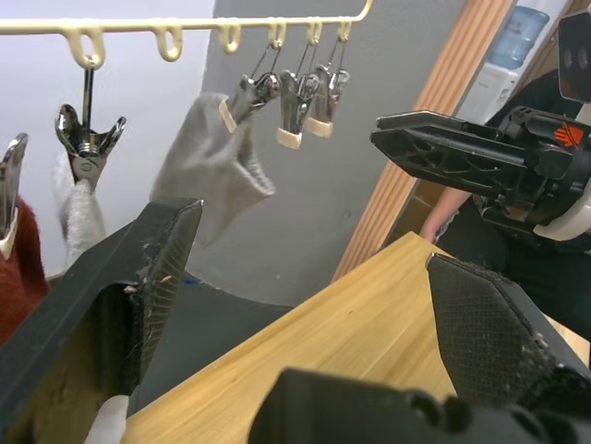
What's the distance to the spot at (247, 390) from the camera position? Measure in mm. 312 millimetres.
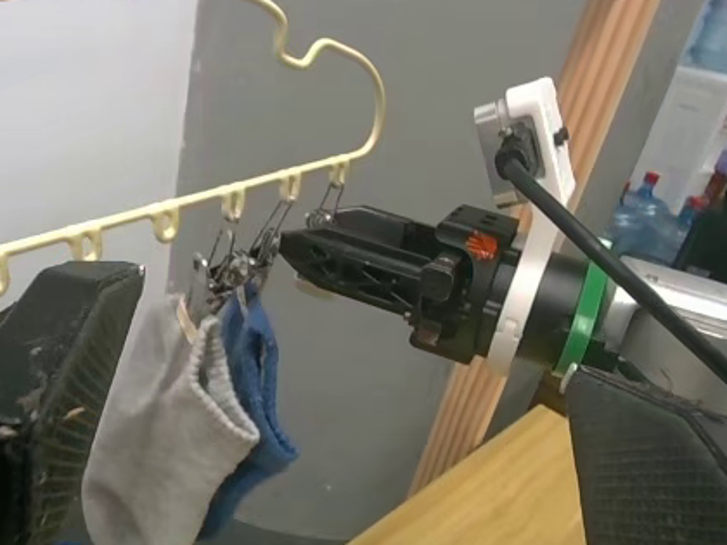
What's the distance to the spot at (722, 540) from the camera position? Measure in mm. 71 millimetres.
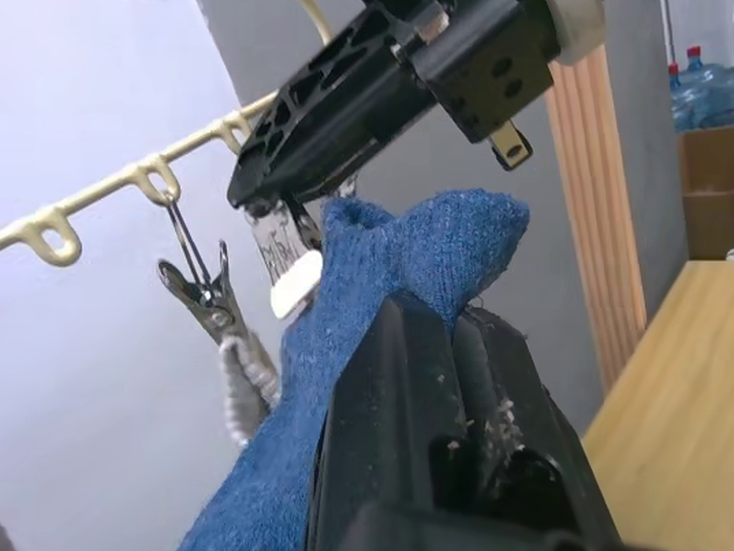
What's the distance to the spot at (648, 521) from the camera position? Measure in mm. 308 millimetres.
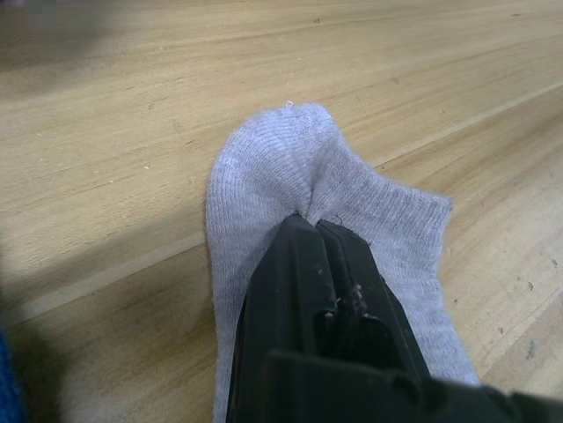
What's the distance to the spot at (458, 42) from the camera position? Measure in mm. 202 millimetres.
